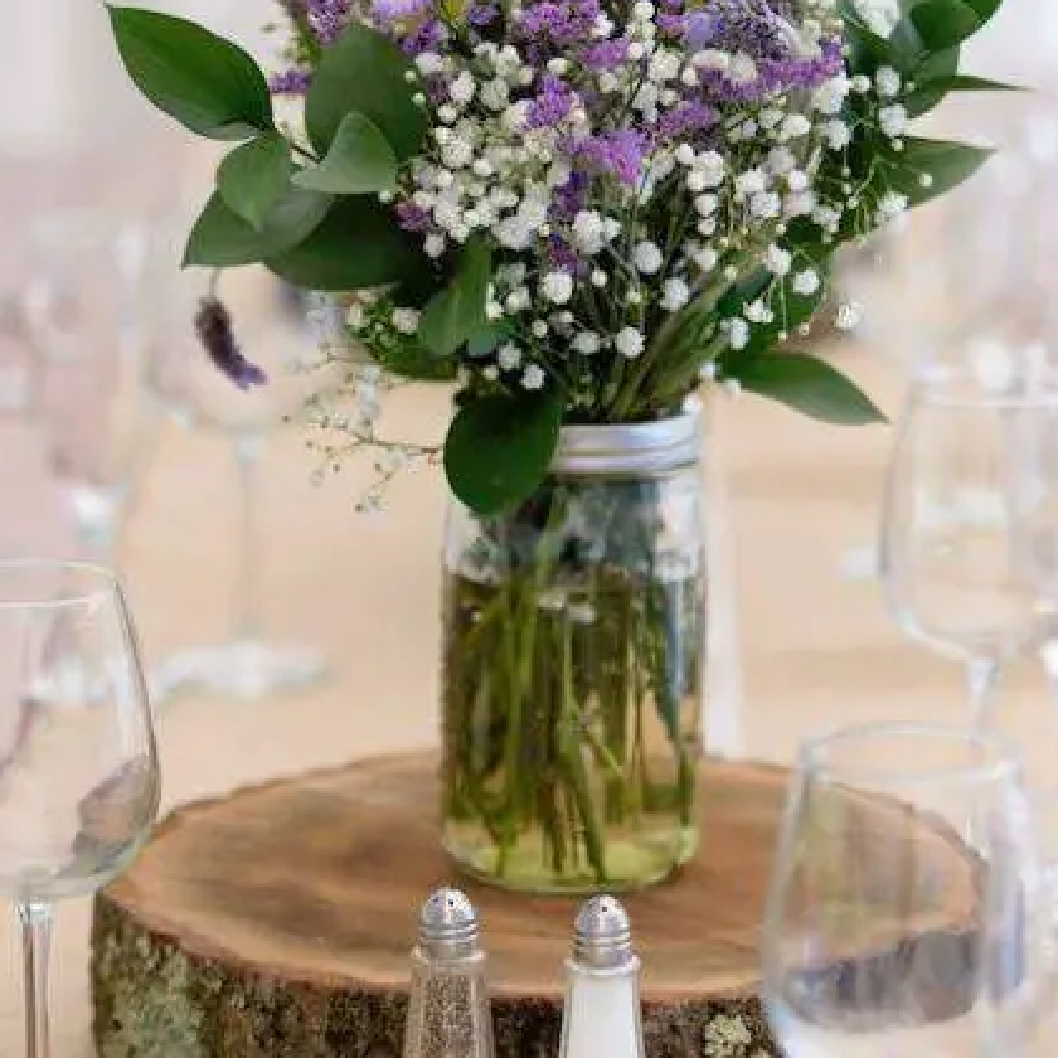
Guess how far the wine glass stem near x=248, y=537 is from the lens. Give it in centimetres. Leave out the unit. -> 254.2
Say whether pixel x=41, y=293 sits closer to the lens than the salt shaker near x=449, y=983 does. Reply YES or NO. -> NO.
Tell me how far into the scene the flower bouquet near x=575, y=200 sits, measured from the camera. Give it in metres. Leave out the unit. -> 1.857
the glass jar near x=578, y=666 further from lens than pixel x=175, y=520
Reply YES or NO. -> NO.
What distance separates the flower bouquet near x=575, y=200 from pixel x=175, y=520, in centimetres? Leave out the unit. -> 93.4
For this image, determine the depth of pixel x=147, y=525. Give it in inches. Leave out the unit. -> 107.8
